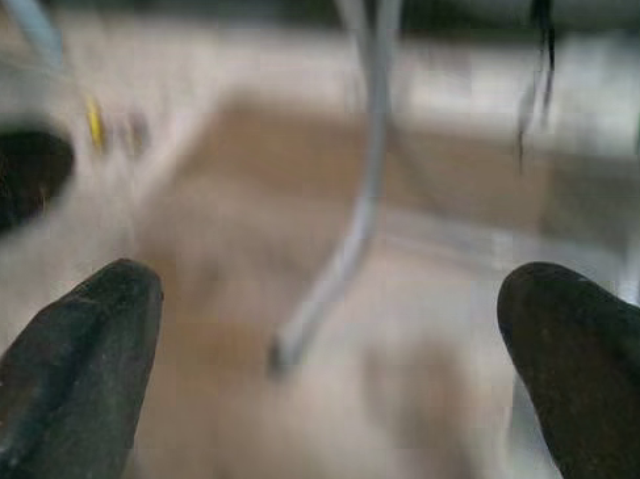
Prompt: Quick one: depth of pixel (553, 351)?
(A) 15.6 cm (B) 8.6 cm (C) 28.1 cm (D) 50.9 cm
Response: B

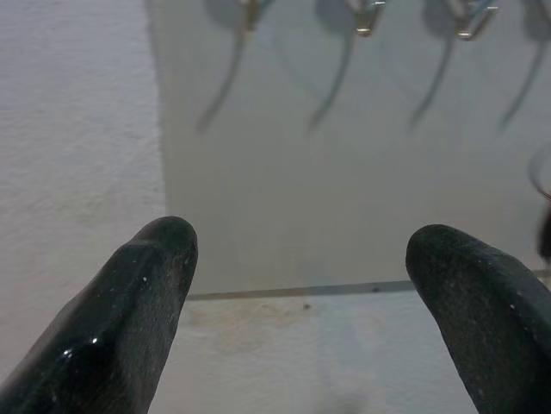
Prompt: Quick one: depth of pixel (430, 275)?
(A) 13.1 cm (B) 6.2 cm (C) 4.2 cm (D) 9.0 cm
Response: D

